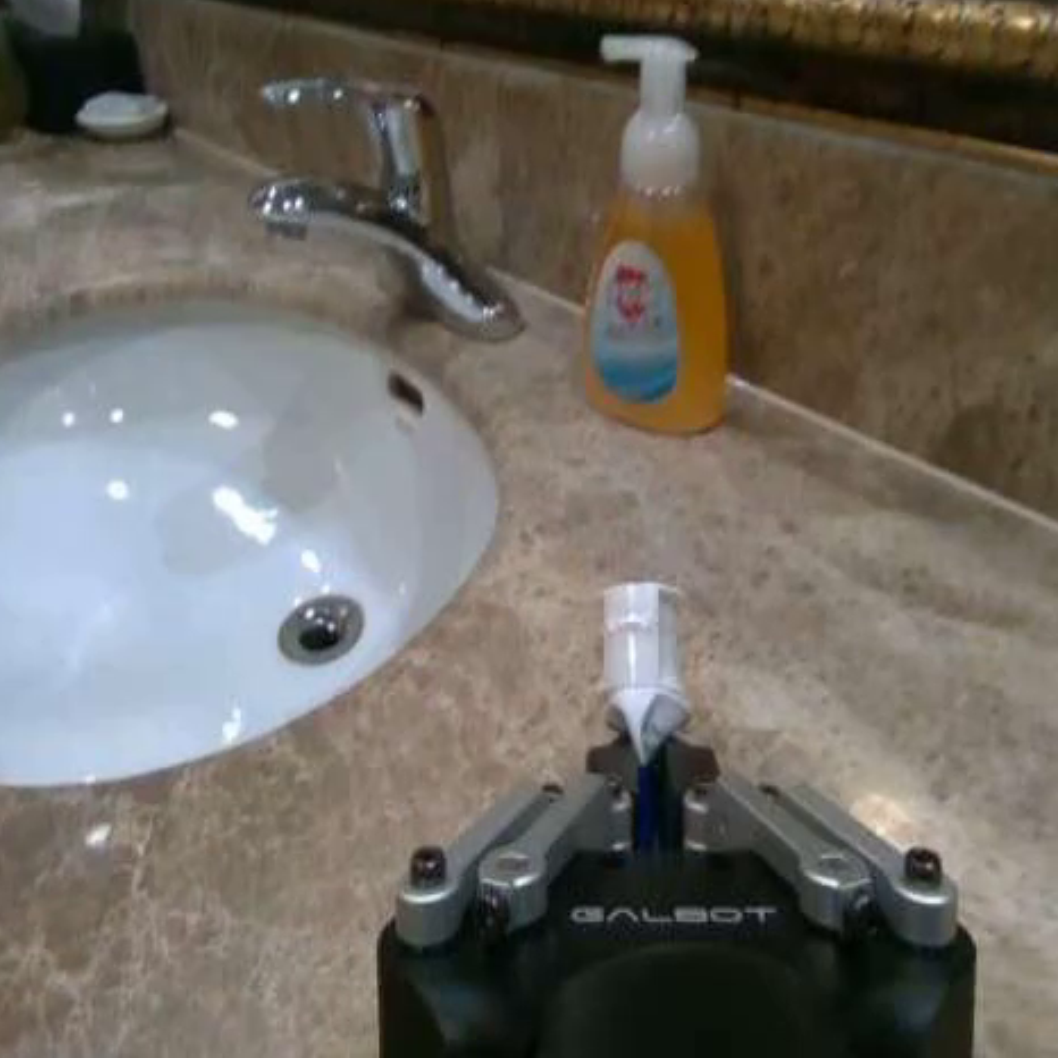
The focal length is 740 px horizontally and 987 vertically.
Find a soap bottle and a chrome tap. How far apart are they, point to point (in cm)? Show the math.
Soap bottle: pixel (657, 287), depth: about 41.7 cm
Chrome tap: pixel (405, 212), depth: about 52.4 cm
Gap in the image plane: about 18.5 cm
Depth gap = 52.4 - 41.7 = 10.7 cm
Total distance = sqrt(gap in the image plane^2 + depth gap^2) = sqrt(18.5^2 + 10.7^2) = 21.4 cm
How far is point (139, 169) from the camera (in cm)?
84.8
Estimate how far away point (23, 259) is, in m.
0.619
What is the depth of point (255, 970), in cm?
21.1
